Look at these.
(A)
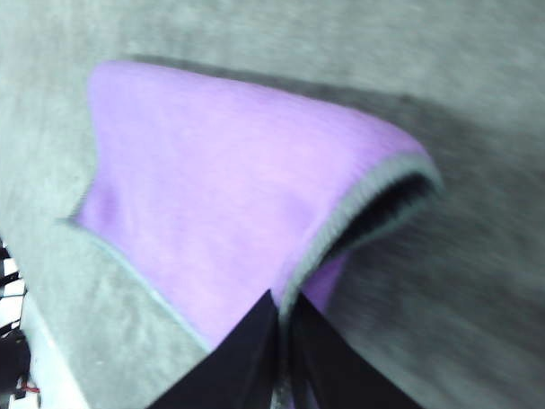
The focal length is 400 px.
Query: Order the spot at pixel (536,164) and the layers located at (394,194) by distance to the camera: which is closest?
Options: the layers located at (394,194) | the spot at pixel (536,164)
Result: the spot at pixel (536,164)
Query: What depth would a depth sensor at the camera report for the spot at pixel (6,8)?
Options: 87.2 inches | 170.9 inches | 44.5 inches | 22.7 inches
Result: 22.7 inches
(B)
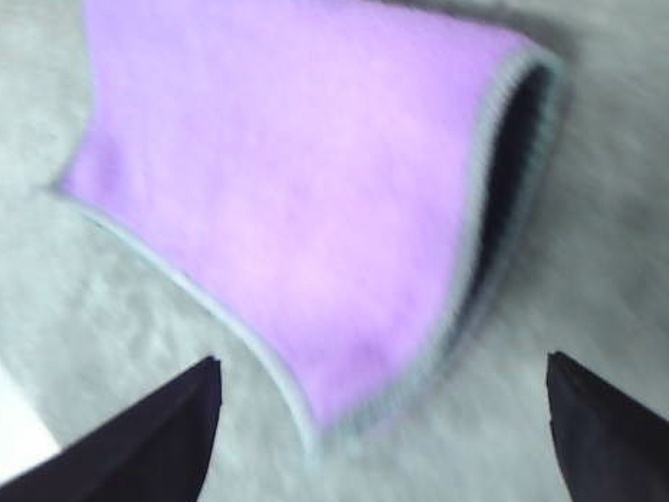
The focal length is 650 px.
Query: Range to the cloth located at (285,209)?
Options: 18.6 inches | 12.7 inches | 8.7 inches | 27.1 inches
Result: 8.7 inches
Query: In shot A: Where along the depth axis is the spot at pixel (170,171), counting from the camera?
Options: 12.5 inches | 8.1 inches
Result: 8.1 inches
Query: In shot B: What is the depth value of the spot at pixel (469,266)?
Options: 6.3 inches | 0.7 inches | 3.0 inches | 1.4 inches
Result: 6.3 inches
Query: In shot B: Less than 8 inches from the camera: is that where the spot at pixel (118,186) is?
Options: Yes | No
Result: No
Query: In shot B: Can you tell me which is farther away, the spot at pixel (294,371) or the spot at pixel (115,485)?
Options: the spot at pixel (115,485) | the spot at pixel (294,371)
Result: the spot at pixel (294,371)
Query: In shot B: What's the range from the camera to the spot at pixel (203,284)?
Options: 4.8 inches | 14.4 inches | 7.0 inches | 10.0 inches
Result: 10.0 inches
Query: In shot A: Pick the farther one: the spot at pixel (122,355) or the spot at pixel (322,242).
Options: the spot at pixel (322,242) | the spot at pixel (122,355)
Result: the spot at pixel (122,355)
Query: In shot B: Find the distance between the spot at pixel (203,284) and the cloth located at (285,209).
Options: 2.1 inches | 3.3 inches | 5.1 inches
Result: 2.1 inches
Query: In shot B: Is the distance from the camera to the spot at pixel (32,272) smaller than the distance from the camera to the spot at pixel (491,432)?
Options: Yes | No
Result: No
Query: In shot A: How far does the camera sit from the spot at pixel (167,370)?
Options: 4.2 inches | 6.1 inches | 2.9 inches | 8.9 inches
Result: 8.9 inches
